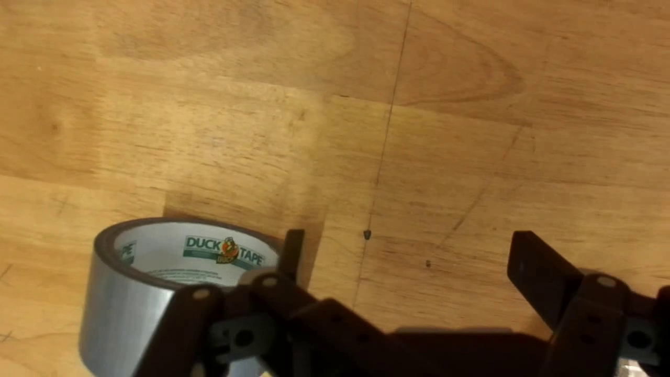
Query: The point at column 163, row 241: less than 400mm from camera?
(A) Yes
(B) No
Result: A
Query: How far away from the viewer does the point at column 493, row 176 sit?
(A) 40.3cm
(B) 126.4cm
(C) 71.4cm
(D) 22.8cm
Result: D
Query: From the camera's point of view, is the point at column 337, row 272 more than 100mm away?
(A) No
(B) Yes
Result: B
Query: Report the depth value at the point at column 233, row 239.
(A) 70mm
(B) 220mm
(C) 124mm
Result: B
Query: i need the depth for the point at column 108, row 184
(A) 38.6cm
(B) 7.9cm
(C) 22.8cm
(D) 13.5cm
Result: C
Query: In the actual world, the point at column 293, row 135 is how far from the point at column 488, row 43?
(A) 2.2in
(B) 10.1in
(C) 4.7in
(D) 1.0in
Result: C
